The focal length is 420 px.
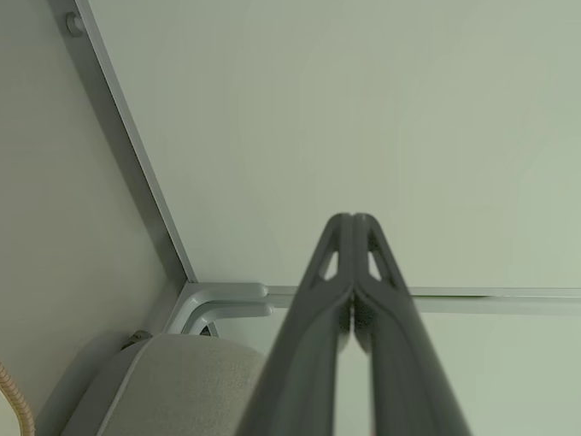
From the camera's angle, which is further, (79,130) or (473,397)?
(473,397)

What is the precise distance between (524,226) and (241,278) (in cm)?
58.6

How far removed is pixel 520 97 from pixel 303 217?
0.427 metres

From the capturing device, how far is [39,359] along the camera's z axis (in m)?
0.650

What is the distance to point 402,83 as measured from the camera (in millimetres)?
613

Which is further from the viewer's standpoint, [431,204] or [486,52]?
[431,204]

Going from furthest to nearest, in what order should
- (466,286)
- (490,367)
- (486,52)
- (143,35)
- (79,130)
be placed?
(490,367), (466,286), (79,130), (143,35), (486,52)

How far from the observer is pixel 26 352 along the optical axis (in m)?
0.628

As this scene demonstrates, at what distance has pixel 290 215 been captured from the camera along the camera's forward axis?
0.804 metres

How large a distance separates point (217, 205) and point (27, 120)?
32.5 centimetres

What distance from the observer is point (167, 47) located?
0.644m

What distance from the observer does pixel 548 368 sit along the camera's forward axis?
95.9cm

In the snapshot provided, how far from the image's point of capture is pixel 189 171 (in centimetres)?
77.9

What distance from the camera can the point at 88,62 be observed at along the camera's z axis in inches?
29.03

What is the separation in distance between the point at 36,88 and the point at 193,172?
265 millimetres

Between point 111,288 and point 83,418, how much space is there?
22.0 centimetres

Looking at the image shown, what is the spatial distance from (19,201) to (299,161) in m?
0.416

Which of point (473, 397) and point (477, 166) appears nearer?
point (477, 166)

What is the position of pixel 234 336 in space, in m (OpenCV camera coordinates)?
(-0.132, 0.286, 1.036)

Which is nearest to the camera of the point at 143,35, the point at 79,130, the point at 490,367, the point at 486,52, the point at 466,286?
the point at 486,52

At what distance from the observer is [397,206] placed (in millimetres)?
750

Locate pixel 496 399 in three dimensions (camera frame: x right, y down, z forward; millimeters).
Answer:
(550, 488, 1062)

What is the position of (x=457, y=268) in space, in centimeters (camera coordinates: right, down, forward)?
(34.0, 10.2, 81.6)
